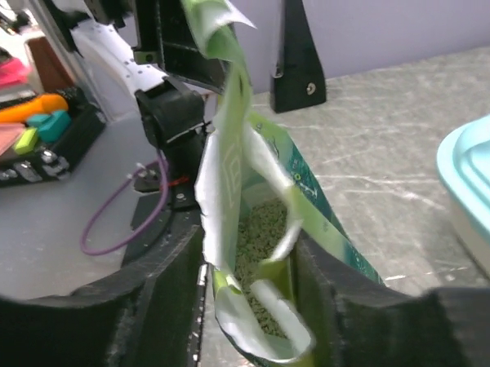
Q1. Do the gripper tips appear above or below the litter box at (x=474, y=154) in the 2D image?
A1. below

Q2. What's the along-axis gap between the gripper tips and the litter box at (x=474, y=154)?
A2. around 0.127 meters

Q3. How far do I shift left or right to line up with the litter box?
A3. 0.197 meters right

